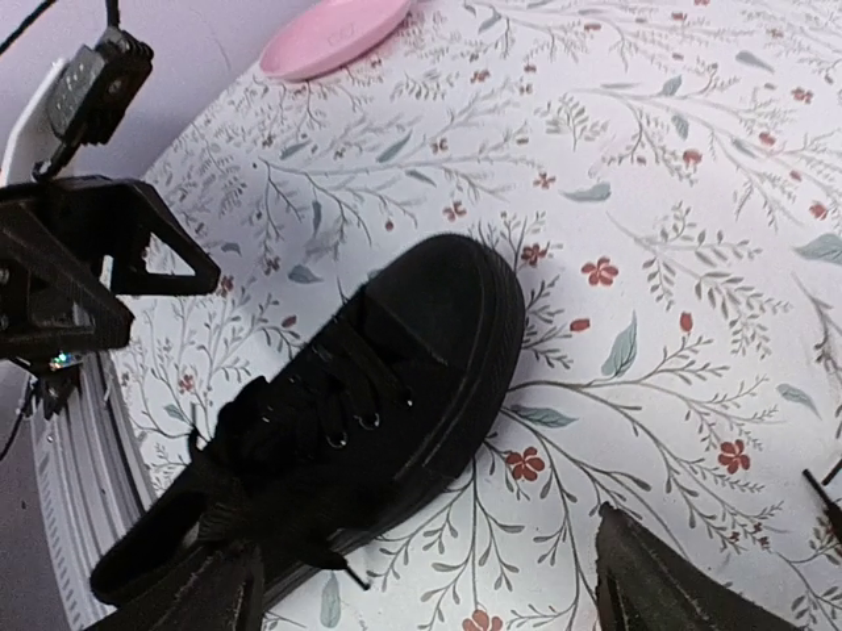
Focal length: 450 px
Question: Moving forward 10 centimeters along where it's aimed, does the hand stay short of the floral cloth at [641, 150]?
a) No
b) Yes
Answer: b

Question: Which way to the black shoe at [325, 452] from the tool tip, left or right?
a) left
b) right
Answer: a

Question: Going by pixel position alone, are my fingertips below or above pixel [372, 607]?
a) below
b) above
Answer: b

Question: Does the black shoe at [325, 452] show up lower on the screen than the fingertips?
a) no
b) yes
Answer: a

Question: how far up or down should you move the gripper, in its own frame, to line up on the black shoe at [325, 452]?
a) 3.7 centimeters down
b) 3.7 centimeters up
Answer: a

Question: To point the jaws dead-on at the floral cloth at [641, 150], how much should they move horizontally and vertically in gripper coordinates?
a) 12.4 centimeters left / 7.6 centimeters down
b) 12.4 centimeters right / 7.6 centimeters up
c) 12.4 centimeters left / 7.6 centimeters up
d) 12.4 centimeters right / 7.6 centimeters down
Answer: b

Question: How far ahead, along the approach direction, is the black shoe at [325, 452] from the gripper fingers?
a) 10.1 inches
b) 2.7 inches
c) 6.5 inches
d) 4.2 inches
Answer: b

